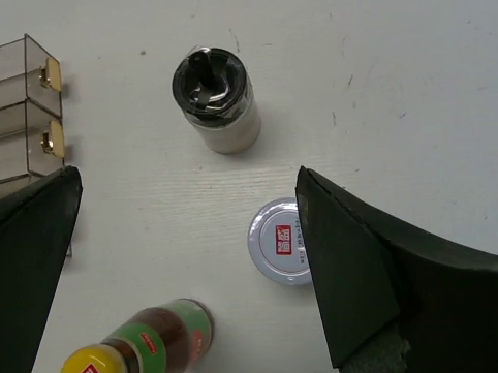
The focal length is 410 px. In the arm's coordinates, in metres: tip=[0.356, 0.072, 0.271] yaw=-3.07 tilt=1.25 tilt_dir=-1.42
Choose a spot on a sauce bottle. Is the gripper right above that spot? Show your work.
Sauce bottle: at (148, 348)
Going straight down, the gripper lands at: (247, 229)
Offset right in the picture: about -0.057 m
Offset up in the picture: about -0.076 m
Picture right, in the arm's axes = (cos(yaw), sin(yaw)) = (cos(-3.07), sin(-3.07)) = (-0.997, -0.072)
Picture up, in the arm's axes = (-sin(yaw), cos(yaw)) = (0.072, -0.997)
Move = offset right * picture right + offset up * picture up = -0.057 * (-0.997, -0.072) + (-0.076) * (0.072, -0.997) = (0.051, 0.080) m
Target = tip + move = (0.356, 0.072) + (0.051, 0.080) = (0.407, 0.152) m
Distance to move = sqrt(0.051^2 + 0.080^2) = 0.095 m
Lined up (within 0.02 m)? 0.095 >= 0.02, so no
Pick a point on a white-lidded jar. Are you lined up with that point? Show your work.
White-lidded jar: at (282, 241)
Going straight down, the gripper lands at: (247, 229)
Offset right in the picture: about 0.025 m
Offset up in the picture: about -0.009 m
Picture right, in the arm's axes = (cos(yaw), sin(yaw)) = (cos(-3.07), sin(-3.07)) = (-0.997, -0.072)
Picture up, in the arm's axes = (-sin(yaw), cos(yaw)) = (0.072, -0.997)
Move = offset right * picture right + offset up * picture up = 0.025 * (-0.997, -0.072) + (-0.009) * (0.072, -0.997) = (-0.026, 0.007) m
Target = tip + move = (0.356, 0.072) + (-0.026, 0.007) = (0.330, 0.079) m
Distance to move = sqrt((-0.026)^2 + 0.007^2) = 0.027 m
Lined up (within 0.02 m)? 0.027 >= 0.02, so no
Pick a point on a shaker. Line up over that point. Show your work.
Shaker: at (220, 100)
Going straight down, the gripper lands at: (247, 229)
Offset right in the picture: about -0.016 m
Offset up in the picture: about 0.096 m
Picture right, in the arm's axes = (cos(yaw), sin(yaw)) = (cos(-3.07), sin(-3.07)) = (-0.997, -0.072)
Picture up, in the arm's axes = (-sin(yaw), cos(yaw)) = (0.072, -0.997)
Move = offset right * picture right + offset up * picture up = -0.016 * (-0.997, -0.072) + 0.096 * (0.072, -0.997) = (0.023, -0.095) m
Target = tip + move = (0.356, 0.072) + (0.023, -0.095) = (0.379, -0.023) m
Distance to move = sqrt(0.023^2 + (-0.095)^2) = 0.098 m
Lined up before the move (within 0.02 m)? 0.098 >= 0.02, so no
